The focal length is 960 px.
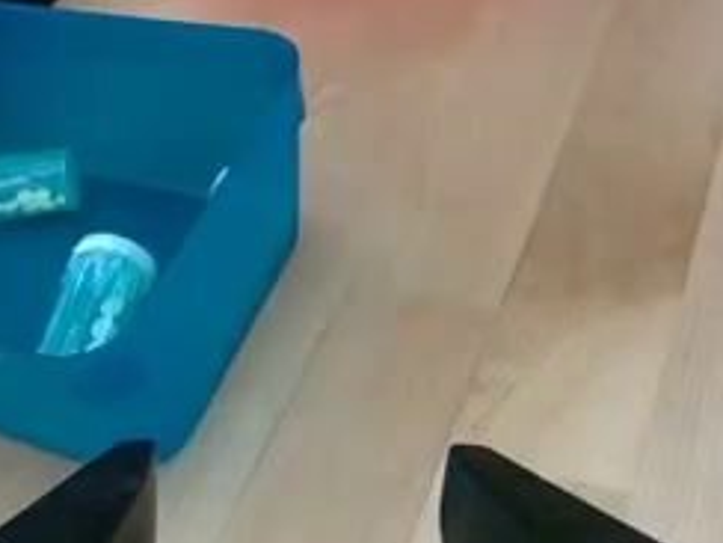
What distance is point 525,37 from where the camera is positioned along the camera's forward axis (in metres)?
0.39

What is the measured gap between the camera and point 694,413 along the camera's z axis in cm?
26.8

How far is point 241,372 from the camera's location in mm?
289

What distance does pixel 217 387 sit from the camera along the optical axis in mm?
284

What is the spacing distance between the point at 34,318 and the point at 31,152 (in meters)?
0.06

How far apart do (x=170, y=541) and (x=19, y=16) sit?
7.16 inches

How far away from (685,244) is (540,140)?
6.4 cm

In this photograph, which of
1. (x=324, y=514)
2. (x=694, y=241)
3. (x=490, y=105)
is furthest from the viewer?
(x=490, y=105)

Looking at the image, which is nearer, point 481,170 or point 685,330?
point 685,330

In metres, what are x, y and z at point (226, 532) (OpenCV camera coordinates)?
(-0.037, 0.070, 0.253)

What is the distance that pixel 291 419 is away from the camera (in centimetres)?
27.7

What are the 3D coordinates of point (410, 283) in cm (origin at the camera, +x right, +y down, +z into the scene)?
(1.4, 0.4, 30.8)

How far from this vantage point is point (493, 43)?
38.8 cm

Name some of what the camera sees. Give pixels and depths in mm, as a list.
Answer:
- blue bin (208, 96): 310 mm

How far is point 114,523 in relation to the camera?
80mm

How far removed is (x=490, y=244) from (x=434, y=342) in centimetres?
4.3

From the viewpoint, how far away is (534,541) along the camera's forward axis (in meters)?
0.08

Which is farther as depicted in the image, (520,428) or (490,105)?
(490,105)
